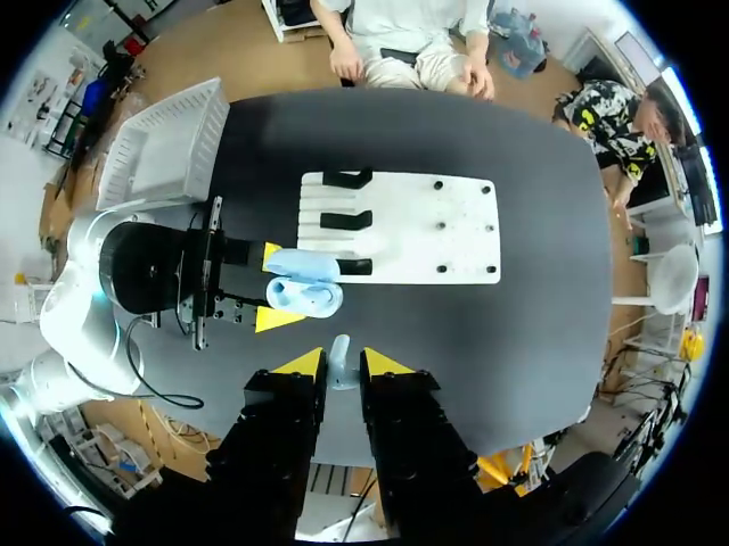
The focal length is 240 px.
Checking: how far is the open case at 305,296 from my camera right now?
Close to 15.2 centimeters.
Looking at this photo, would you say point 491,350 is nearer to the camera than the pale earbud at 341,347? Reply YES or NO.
NO
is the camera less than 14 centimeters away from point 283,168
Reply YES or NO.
NO
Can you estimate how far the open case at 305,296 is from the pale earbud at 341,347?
Just about 5.5 centimeters.
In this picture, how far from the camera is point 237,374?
33.5 centimeters, roughly.
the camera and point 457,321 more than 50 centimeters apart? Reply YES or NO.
NO
